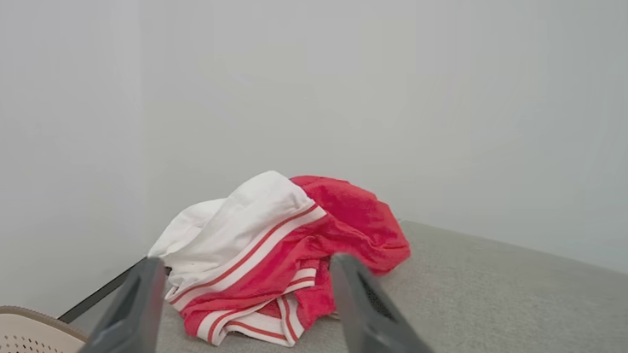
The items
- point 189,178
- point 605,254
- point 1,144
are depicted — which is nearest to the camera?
point 1,144

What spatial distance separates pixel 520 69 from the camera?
0.611m

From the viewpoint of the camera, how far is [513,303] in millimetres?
391

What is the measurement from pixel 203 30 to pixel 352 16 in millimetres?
254

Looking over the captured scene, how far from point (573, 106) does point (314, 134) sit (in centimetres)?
35.8

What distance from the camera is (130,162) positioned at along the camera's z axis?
2.704 ft

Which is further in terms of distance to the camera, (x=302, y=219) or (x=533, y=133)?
(x=533, y=133)

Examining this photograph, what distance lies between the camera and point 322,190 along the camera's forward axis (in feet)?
1.219

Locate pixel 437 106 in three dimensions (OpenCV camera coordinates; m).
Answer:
(0.176, -0.101, 0.653)

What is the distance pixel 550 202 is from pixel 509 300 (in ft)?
1.061

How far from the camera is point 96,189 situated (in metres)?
0.746

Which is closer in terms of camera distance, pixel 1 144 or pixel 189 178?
pixel 1 144

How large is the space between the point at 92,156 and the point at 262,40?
1.201 ft

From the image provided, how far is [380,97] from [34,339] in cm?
63.4

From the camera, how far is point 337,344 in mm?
320

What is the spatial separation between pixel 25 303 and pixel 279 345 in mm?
565

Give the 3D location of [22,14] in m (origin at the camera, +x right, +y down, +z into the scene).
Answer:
(-0.404, -0.229, 0.541)

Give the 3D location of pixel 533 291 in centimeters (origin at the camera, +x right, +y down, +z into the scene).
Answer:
(20.1, 10.7, 41.4)

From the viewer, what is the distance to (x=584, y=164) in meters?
0.634

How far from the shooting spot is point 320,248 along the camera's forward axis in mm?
357

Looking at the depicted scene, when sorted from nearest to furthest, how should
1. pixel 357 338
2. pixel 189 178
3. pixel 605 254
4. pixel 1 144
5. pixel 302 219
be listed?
pixel 357 338 → pixel 302 219 → pixel 1 144 → pixel 605 254 → pixel 189 178

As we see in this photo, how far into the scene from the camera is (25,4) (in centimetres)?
54.2
